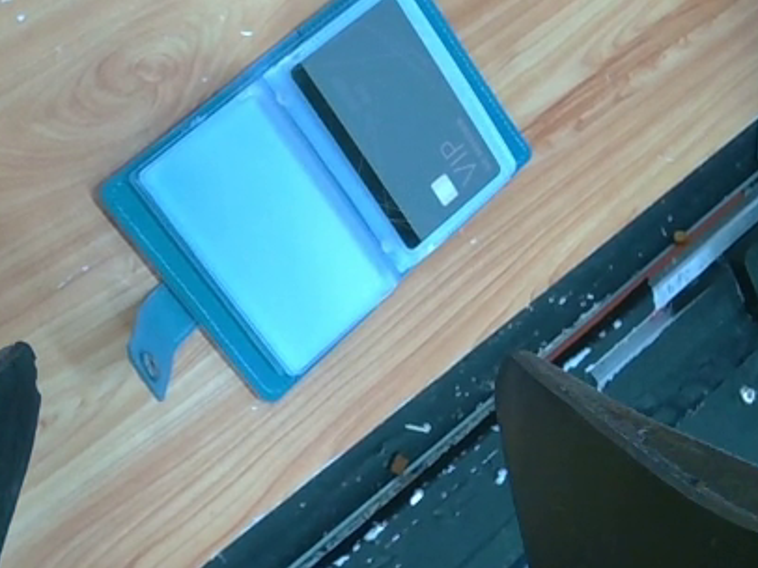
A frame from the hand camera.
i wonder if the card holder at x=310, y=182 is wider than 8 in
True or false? False.
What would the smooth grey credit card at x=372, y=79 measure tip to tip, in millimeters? About 84 mm.
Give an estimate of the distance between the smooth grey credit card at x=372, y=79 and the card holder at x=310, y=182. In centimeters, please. About 4.7 cm.
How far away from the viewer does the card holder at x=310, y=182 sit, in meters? About 0.304 m.
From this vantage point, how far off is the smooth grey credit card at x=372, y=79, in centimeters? About 31.0 cm.
